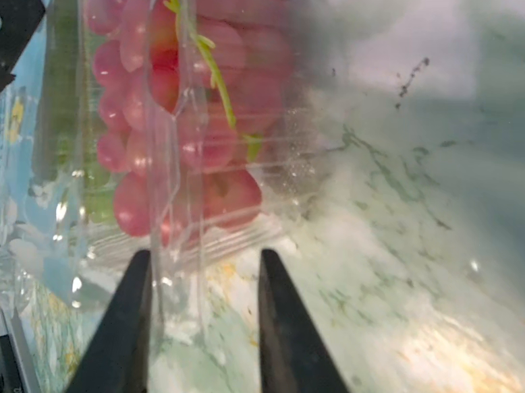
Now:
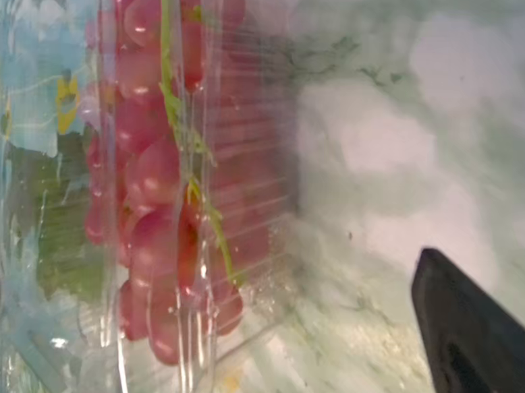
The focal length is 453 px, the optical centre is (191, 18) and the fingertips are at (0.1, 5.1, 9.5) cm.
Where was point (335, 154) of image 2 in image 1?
out of view
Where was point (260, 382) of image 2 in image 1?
[255, 261]
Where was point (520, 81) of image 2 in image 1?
out of view
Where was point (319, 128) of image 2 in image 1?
out of view
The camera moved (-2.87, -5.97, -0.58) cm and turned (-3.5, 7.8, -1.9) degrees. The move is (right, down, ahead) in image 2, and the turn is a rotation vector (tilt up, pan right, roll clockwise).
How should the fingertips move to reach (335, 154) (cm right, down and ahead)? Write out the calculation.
In image 1: out of view, so can't triangulate
Depth ~ 15.5 cm
Right of the camera ~ 4.9 cm
Down from the camera ~ 4.4 cm
From the fingertips = (right, down, depth) - fingertips = (4.9, 4.4, 15.5) - (0.1, 5.1, 9.5) = (4.8, -0.7, 6.0) cm
Is that point where the fingertips would close? no
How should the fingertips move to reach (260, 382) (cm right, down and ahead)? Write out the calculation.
In image 1: (255, 261)
Lens distortion: small
Without the rotation = (255, 261) rotated by (3.5, -7.8, 1.9) degrees = (185, 225)
Parallax in y = 225 - 382 = -157 px
Pixels from centre = 225 - 18 = 207 px
Depth = (focal length * move down - pixels from centre * move ahead) / parallax = (453 * (-5.97) - 207 * (-0.58)) / (-157) = (-2704.41 - (-120.06)) / (-157) = -2584.35 / (-157) = 16.5 cm
Right of the camera ~ 2.5 cm
Down from the camera ~ 12.5 cm
From the fingertips = (right, down, depth) - fingertips = (2.5, 12.5, 16.5) - (0.1, 5.1, 9.5) = (2.4, 7.4, 7.0) cm
Is that point where the fingertips would close? no
